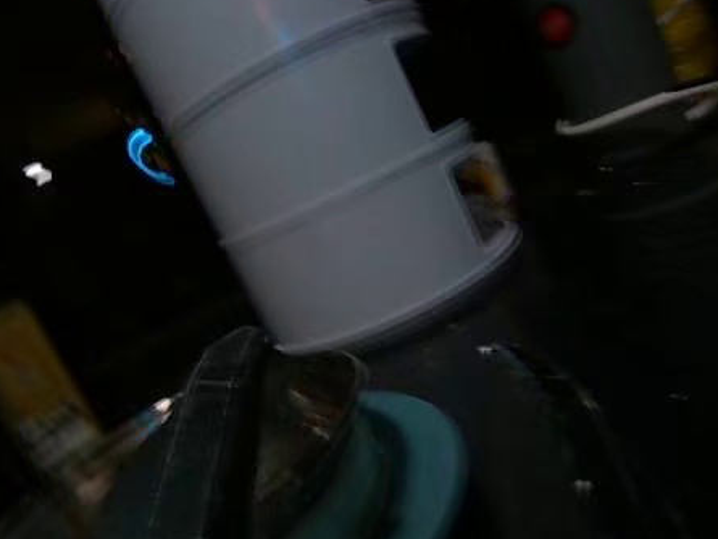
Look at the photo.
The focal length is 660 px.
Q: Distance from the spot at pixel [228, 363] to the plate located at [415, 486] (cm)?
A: About 16.7 cm
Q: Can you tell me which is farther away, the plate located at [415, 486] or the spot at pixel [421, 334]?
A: The spot at pixel [421, 334]
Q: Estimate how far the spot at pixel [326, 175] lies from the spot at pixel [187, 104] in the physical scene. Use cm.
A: About 12.6 cm
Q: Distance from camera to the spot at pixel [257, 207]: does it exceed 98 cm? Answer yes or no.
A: No
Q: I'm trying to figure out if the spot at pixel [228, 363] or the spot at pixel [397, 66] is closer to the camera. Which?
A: The spot at pixel [228, 363]
